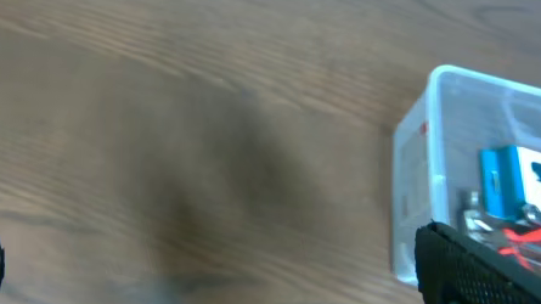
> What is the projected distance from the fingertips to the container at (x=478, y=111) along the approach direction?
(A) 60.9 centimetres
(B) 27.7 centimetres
(B) 27.7 centimetres
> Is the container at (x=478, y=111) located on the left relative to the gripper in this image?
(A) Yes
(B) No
(B) No
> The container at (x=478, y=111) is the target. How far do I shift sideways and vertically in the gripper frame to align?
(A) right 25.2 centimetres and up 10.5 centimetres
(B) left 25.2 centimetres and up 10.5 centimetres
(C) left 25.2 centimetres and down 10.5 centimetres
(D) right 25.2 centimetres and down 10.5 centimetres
(D) right 25.2 centimetres and down 10.5 centimetres
